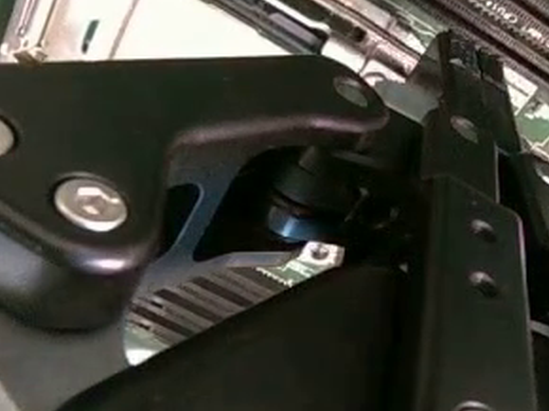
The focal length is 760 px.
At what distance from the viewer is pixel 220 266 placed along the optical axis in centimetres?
11.6

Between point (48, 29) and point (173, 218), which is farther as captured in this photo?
point (48, 29)

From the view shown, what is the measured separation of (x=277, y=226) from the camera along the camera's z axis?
117 mm

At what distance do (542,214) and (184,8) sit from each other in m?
0.09

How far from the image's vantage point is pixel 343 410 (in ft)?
0.24

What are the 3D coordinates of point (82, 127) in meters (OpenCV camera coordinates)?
(-0.021, -0.008, 0.087)

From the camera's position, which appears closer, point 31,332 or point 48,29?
point 31,332

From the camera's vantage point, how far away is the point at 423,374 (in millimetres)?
71

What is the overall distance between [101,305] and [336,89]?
5.5 cm

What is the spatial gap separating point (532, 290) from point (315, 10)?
0.09 metres

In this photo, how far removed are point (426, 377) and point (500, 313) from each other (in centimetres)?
1.7

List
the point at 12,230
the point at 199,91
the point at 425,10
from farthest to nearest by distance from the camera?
the point at 425,10 > the point at 199,91 > the point at 12,230

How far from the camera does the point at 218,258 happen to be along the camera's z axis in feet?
0.37

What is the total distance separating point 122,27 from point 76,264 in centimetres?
10.9

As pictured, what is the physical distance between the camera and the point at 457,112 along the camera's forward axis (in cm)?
12.9

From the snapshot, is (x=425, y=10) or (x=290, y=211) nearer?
(x=290, y=211)

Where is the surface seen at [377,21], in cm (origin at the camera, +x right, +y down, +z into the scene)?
(2.3, -4.0, 16.4)

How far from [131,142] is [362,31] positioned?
90 millimetres

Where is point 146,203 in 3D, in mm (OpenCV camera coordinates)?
(-13, 0, 81)

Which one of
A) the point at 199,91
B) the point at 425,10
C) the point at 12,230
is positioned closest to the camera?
the point at 12,230

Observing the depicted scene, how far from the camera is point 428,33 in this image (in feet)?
0.54

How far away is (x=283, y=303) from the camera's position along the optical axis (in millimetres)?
83

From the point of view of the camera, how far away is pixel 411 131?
12.4 centimetres
